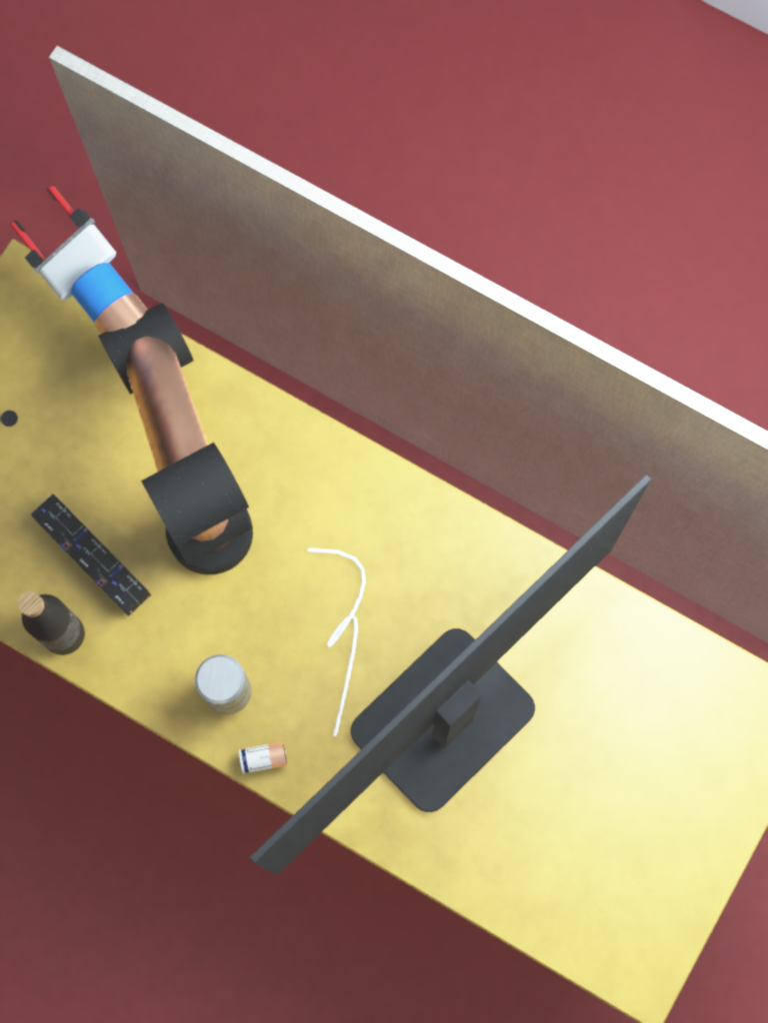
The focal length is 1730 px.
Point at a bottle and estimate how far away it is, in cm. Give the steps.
Location: (51, 622)
Edges: (34, 637), (65, 606)
Span in the image = √((65 - 34)² + (637 - 606)²) = 44 px
Actual span ≈ 5.7 cm
Distance from the camera = focal length · actual span / span in the image = 1730 · 5.7 / 44 = 224.1 cm
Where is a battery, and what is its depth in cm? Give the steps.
Location: (263, 757)
Edges: (240, 761), (285, 753)
Span in the image = √((285 - 240)² + (761 - 753)²) = 46 px
Actual span ≈ 6.2 cm
Distance from the camera = focal length · actual span / span in the image = 1730 · 6.2 / 46 = 233.2 cm
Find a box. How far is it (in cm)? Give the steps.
Location: (91, 554)
Edges: (41, 504), (139, 605)
Span in the image = √((139 - 41)² + (605 - 504)²) = 141 px
Actual span ≈ 20.1 cm
Distance from the camera = focal length · actual span / span in the image = 1730 · 20.1 / 141 = 246.6 cm
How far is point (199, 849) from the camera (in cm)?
300.9
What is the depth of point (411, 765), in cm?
236.2
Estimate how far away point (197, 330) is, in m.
3.238
